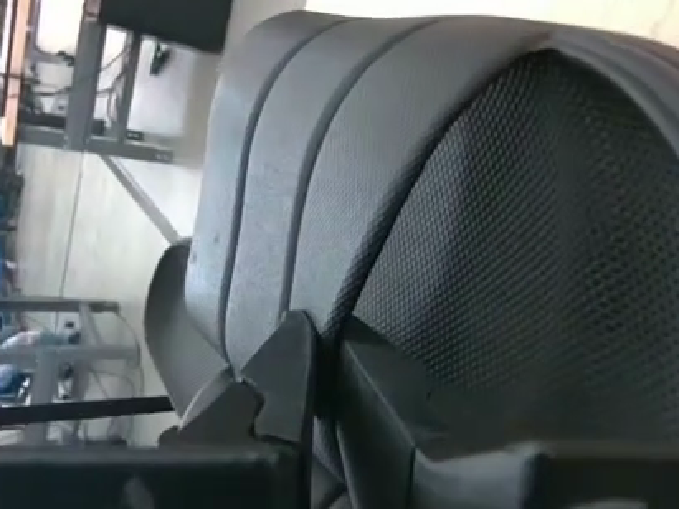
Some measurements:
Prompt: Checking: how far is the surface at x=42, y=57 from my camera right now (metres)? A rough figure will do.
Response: The camera is 2.38 metres from the surface at x=42, y=57.

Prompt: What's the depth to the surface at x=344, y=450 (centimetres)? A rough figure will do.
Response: 9 centimetres or so.

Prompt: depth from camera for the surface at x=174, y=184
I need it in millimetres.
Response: 2639 millimetres, roughly.

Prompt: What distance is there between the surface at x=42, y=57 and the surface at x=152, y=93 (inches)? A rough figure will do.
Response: It's about 25 inches.

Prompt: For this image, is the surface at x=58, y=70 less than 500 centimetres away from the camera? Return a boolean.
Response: True

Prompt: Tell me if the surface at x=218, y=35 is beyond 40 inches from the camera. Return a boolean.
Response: True

